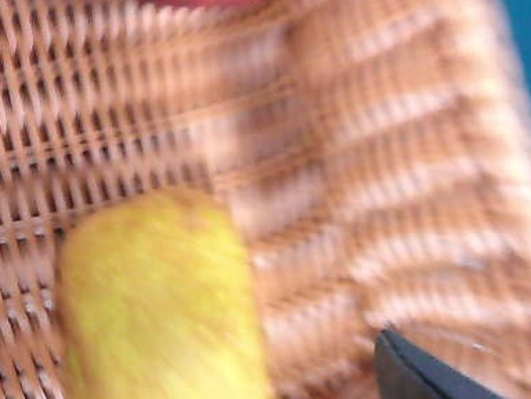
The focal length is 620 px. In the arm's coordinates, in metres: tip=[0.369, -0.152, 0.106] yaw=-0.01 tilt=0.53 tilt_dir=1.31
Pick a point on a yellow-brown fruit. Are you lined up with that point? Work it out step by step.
Yellow-brown fruit: at (163, 332)
Going straight down, the gripper lands at: (177, 345)
Error right in the picture ≈ -0.003 m
Error up in the picture ≈ 0.003 m
Picture right, in the arm's axes = (cos(yaw), sin(yaw)) = (cos(-0.01), sin(-0.01)) = (1.000, -0.010)
Picture up, in the arm's axes = (-sin(yaw), cos(yaw)) = (0.010, 1.000)
Move = error right × picture right + error up × picture up = -0.003 × (1.000, -0.010) + 0.003 × (0.010, 1.000) = (-0.003, 0.003) m
Goal = tip + move = (0.369, -0.152) + (-0.003, 0.003) = (0.366, -0.149) m
Distance to move = √((-0.003)² + 0.003²) = 0.004 m
Lined up (within 0.02 m)? 0.004 < 0.02, so yes
